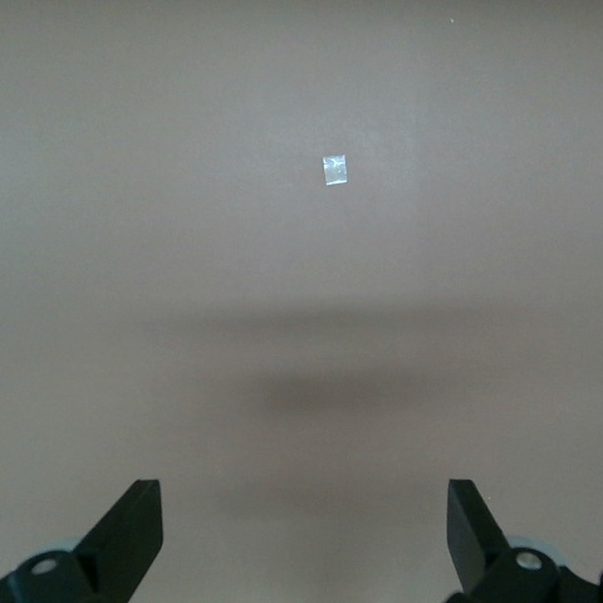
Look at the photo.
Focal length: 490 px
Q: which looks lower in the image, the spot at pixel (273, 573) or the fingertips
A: The spot at pixel (273, 573) is lower in the image.
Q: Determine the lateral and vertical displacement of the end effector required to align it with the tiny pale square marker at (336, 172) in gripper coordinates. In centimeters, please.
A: In the gripper's frame, pointing the fingers straight at the tiny pale square marker at (336, 172) calls for a shift of 1.0 cm right and 17.7 cm up.
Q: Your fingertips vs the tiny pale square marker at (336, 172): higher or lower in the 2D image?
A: In the 2D image, the fingertips appear lower than the tiny pale square marker at (336, 172).
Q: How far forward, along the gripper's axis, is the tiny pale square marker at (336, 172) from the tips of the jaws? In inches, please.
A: Estimated 15.4 in.
